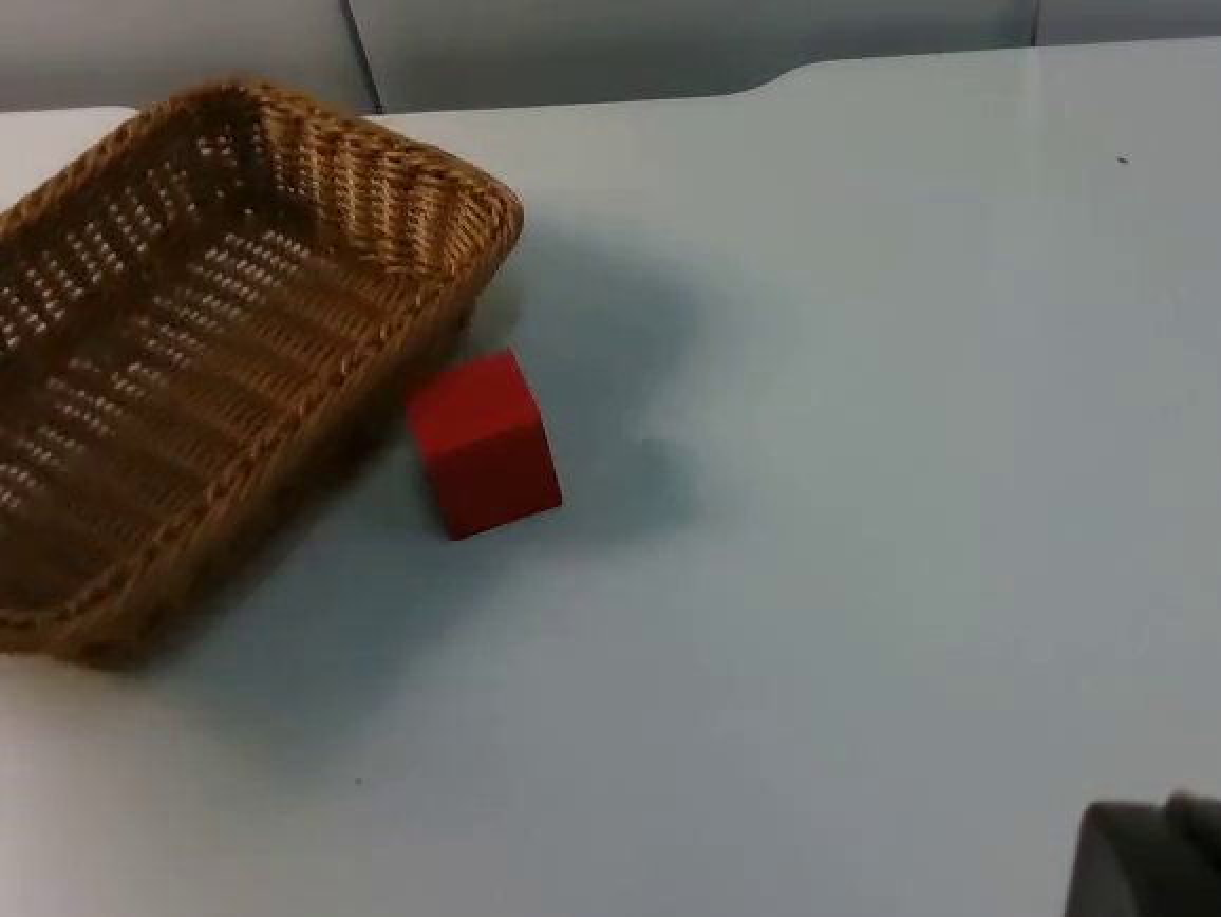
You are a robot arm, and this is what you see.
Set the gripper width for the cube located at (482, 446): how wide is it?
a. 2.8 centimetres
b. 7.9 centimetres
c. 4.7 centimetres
c.

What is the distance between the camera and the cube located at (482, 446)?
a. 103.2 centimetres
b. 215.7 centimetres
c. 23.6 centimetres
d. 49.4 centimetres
d.

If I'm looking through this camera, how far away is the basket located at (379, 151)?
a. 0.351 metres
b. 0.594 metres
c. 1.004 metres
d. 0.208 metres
b.

